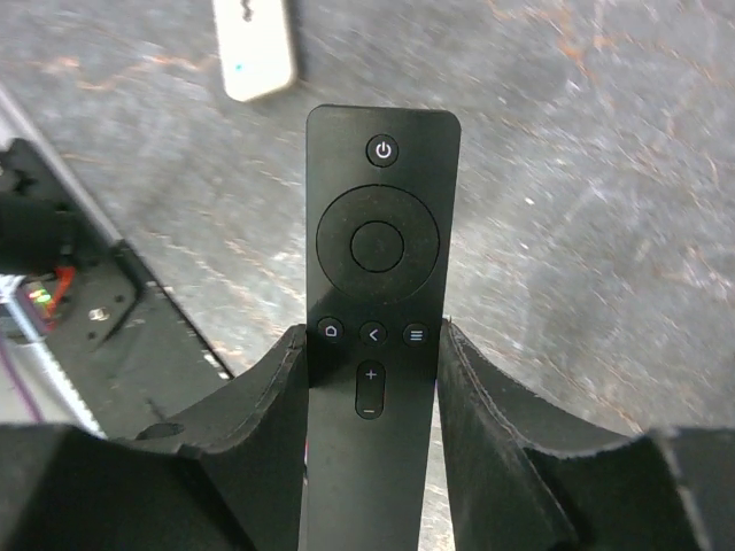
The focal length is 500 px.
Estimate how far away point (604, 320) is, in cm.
27.0
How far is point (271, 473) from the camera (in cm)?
8.2
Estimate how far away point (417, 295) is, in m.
0.131
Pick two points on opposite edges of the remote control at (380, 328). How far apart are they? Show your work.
Physical span ≈ 3.5 cm
Endpoints: (308, 328), (439, 328)
Apparent span = 439 - 308 = 131 px
